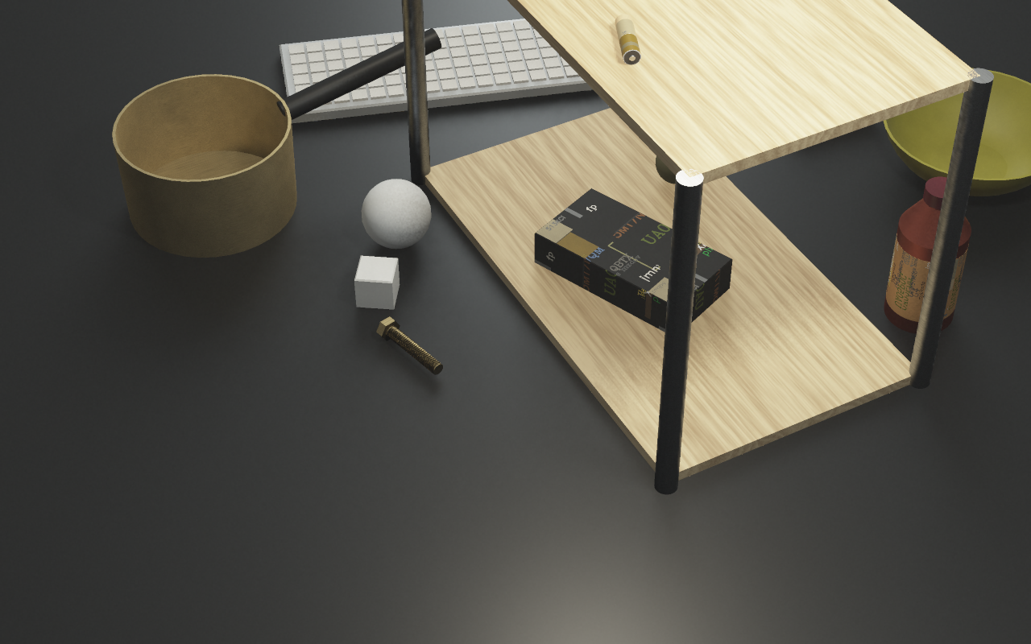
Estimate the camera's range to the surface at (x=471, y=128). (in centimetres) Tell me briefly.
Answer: About 193 centimeters from the camera.
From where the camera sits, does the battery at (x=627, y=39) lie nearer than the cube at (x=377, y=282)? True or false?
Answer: True.
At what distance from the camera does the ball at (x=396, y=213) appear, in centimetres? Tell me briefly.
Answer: 174 centimeters from the camera.
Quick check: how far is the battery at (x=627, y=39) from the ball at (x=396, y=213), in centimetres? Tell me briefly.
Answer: Around 38 centimeters, point to point.
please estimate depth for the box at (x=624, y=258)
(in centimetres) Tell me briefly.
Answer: About 170 centimeters.
